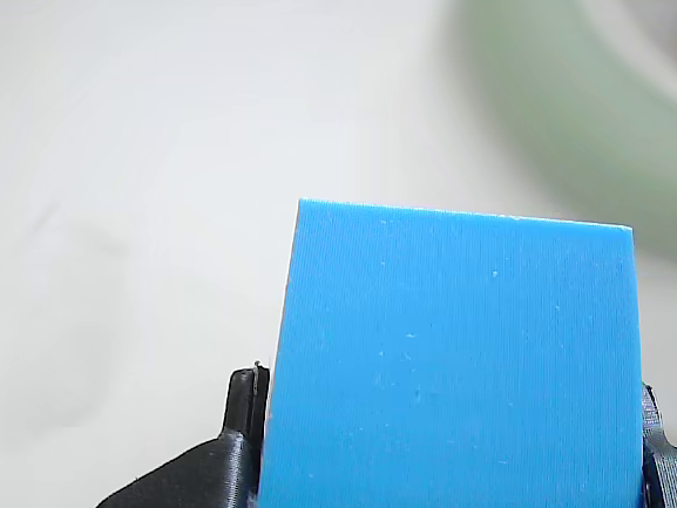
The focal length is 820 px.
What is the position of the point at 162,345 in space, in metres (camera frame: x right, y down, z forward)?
(-0.079, 0.041, 0.353)

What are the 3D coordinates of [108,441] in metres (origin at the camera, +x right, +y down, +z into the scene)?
(-0.101, 0.082, 0.333)

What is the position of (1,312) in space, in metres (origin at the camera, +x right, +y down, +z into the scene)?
(-0.163, 0.028, 0.358)

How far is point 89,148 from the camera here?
0.399m

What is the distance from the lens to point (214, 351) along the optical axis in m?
0.353

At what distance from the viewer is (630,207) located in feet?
1.284

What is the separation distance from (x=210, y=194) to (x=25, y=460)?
158 millimetres

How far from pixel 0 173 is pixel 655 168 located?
35.0 centimetres

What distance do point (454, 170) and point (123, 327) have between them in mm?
177

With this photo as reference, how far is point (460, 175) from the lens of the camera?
1.298 ft

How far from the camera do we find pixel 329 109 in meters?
0.411

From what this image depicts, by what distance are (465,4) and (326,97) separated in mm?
111

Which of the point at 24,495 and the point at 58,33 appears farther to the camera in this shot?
the point at 58,33

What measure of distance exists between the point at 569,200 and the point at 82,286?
24.2cm

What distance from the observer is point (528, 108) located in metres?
0.416

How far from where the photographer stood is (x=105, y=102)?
413 millimetres

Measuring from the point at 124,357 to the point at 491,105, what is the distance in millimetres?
226

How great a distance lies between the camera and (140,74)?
42.2 cm

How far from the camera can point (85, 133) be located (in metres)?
0.404
